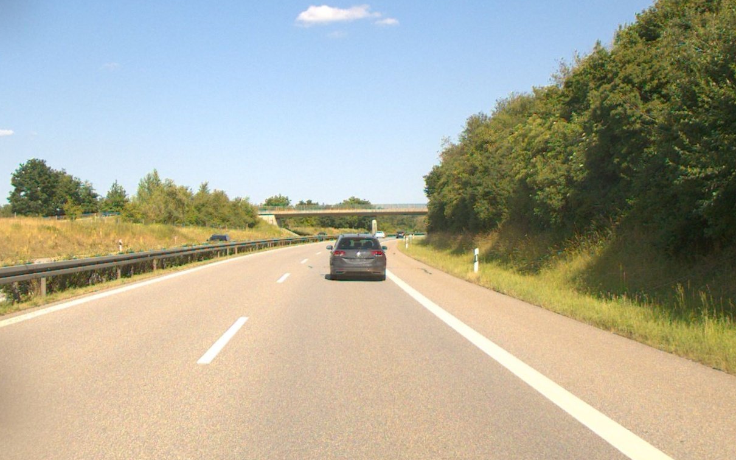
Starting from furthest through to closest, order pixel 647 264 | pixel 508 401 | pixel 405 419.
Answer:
pixel 647 264 → pixel 508 401 → pixel 405 419

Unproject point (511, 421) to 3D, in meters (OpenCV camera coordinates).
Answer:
(1.18, 1.50, 8.09)

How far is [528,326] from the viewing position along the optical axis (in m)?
16.4

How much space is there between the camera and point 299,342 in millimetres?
13482

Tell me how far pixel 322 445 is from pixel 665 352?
24.0 ft

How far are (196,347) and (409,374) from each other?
3366 millimetres

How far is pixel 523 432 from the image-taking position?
774 cm

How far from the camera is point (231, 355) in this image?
12.0 metres

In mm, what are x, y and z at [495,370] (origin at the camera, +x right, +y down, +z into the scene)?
(1427, 1495, 11052)

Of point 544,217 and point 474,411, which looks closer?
point 474,411

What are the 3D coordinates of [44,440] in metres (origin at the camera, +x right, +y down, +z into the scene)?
(-2.30, 1.43, 6.93)

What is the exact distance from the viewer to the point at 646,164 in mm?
28683

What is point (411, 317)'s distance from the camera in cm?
1761

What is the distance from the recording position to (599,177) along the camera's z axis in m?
36.7

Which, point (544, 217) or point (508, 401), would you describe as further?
point (544, 217)

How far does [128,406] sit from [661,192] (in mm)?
22086

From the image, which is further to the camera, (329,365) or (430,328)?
(430,328)

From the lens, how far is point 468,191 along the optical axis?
213 feet

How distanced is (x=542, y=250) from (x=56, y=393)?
34240 millimetres

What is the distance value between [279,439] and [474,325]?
9.40 metres

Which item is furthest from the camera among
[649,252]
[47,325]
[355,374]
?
[649,252]

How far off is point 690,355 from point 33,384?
8.25 meters

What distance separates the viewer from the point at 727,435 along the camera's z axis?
7.67m
